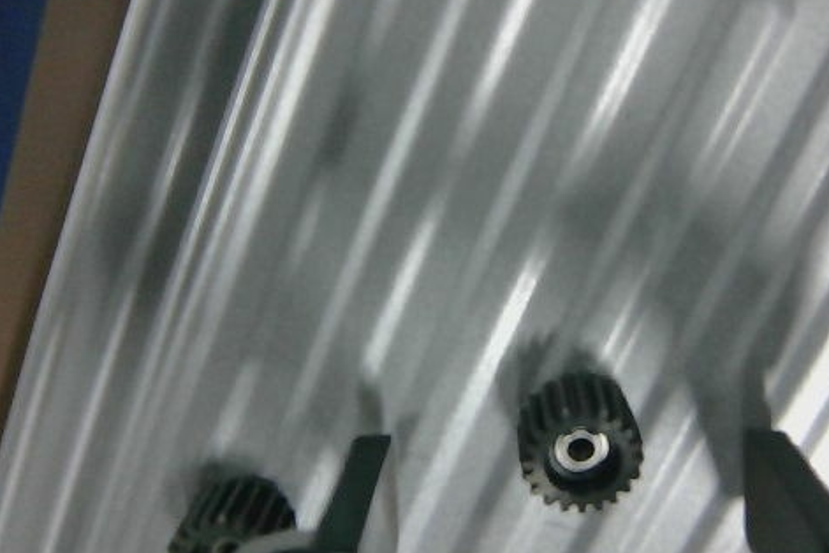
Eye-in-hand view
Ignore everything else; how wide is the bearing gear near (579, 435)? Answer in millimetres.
21
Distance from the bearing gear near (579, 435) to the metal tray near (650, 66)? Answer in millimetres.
66
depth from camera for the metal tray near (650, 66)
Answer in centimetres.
13.6
